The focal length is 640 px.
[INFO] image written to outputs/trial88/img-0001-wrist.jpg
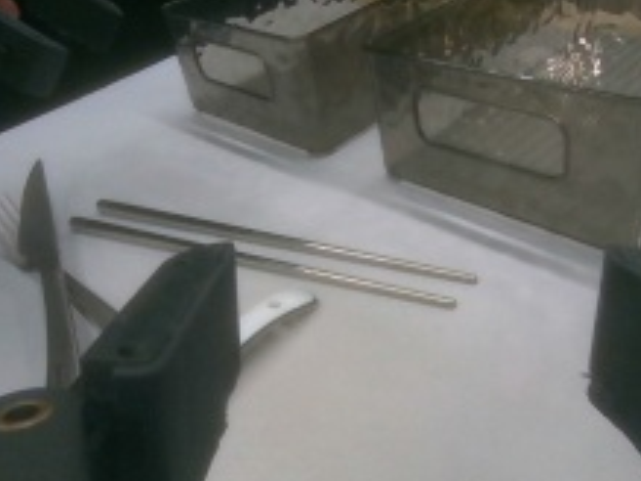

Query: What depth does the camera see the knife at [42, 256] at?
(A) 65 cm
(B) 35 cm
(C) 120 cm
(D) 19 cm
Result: (B)
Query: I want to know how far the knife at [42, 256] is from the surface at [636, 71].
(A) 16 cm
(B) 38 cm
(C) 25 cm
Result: (B)
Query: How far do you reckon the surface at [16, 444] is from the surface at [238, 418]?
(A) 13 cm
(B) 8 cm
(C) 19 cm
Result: (C)
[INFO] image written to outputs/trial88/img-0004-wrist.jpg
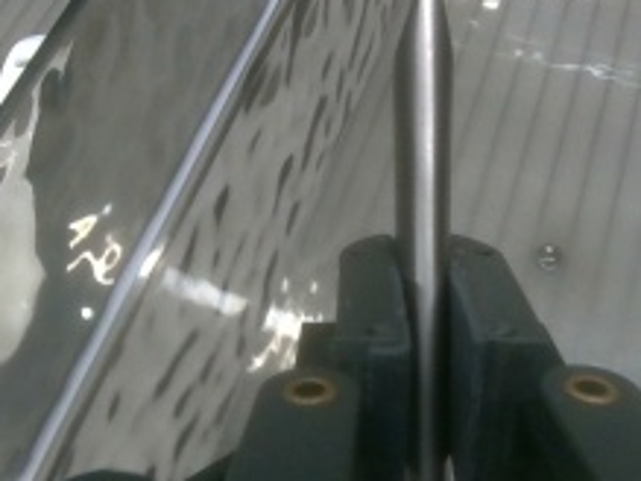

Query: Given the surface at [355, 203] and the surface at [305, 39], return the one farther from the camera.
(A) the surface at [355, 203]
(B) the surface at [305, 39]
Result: (A)
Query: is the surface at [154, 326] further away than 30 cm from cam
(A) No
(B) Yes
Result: (A)
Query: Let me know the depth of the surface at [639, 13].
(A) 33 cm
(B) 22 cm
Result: (B)
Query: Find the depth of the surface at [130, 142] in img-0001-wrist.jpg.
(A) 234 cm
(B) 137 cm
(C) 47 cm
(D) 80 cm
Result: (C)
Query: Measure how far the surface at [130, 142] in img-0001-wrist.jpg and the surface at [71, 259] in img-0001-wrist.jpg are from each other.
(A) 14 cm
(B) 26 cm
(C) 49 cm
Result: (A)
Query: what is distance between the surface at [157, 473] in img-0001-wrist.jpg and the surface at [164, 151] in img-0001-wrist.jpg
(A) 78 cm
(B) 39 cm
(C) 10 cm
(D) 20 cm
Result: (B)
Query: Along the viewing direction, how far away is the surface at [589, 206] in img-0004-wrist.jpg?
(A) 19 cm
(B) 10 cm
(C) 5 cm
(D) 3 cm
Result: (A)
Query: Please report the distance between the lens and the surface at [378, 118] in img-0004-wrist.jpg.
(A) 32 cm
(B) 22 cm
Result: (B)
